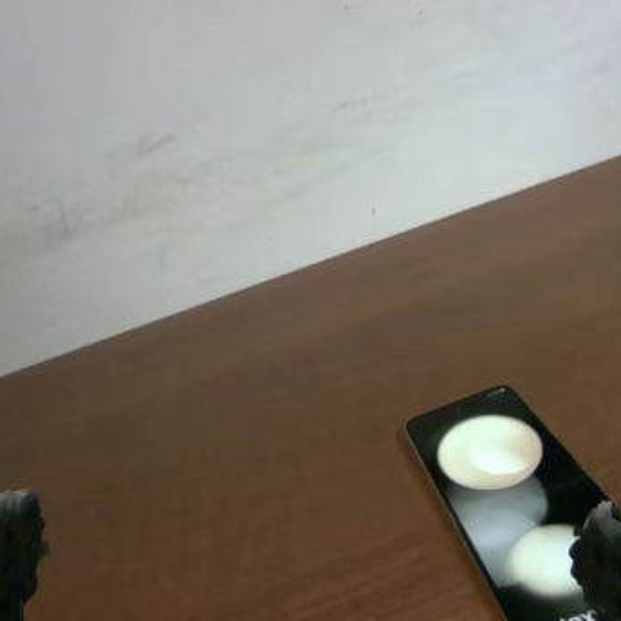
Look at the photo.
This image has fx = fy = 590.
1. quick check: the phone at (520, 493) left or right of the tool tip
right
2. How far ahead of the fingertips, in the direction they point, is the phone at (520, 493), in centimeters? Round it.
16 cm
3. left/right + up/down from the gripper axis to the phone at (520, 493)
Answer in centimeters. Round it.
right: 10 cm, down: 14 cm
